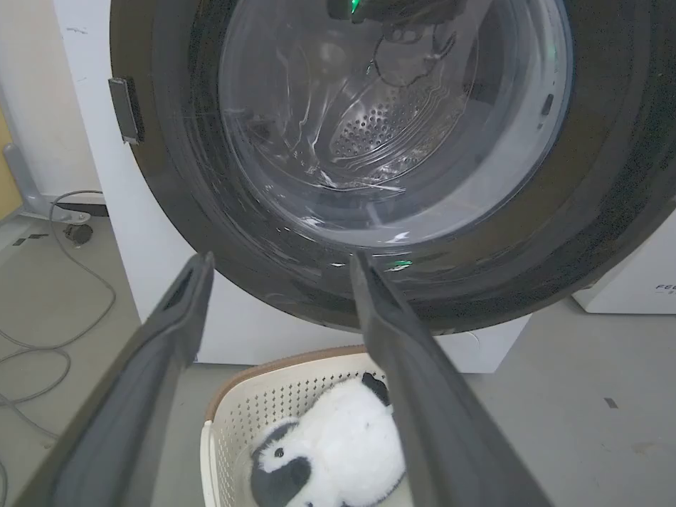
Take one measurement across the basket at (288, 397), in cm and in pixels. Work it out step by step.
True size: about 23.6 cm
Edge pixels: (202, 482), (341, 347)
Size in the image = sqrt((341 - 202)^2 + (482 - 347)^2) = 194 px
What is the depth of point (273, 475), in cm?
41.8
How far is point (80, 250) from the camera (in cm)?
94.0
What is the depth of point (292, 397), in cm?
50.8
